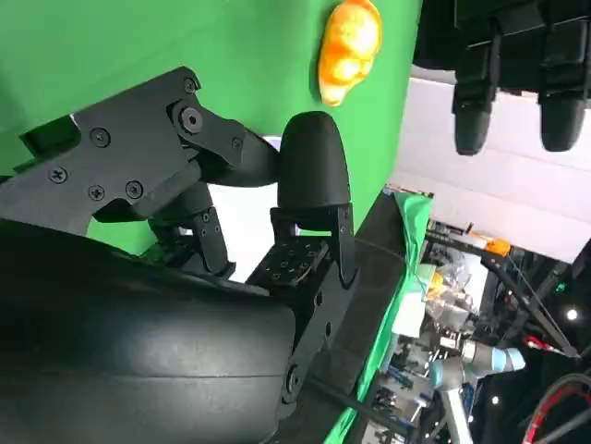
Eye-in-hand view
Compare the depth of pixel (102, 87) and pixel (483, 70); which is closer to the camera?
Of pixel (102, 87) and pixel (483, 70), the lower depth value goes to pixel (102, 87).
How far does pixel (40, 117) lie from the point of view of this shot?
From the viewpoint of this photo, pixel (40, 117) is 16.2 cm away.
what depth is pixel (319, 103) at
From the lens, pixel (319, 103) is about 40.4 cm away.
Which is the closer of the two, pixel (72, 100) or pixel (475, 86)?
Of pixel (72, 100) and pixel (475, 86), the camera is closer to pixel (72, 100).
